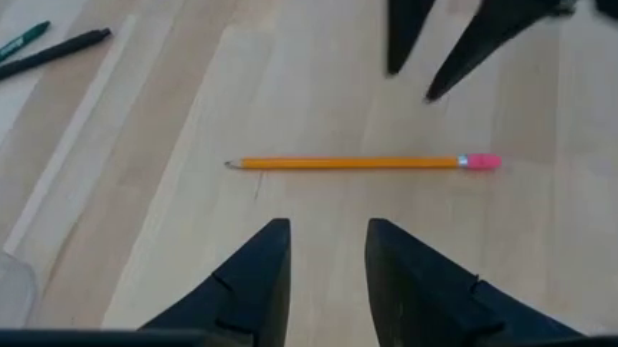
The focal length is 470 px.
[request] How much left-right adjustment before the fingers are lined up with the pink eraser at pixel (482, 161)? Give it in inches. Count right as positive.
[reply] 5.2
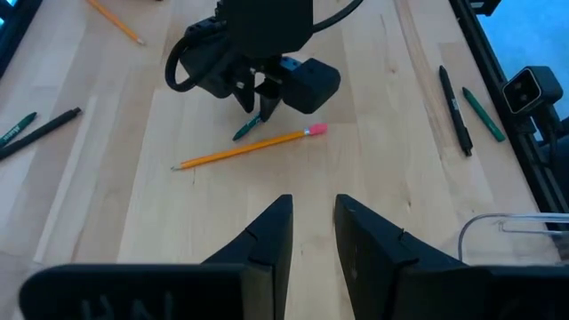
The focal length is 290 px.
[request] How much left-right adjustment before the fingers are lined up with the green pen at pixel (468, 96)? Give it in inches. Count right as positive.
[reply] 9.3
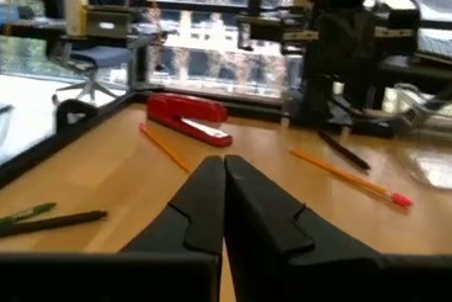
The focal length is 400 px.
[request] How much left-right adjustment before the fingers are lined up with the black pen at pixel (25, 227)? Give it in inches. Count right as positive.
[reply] -7.0
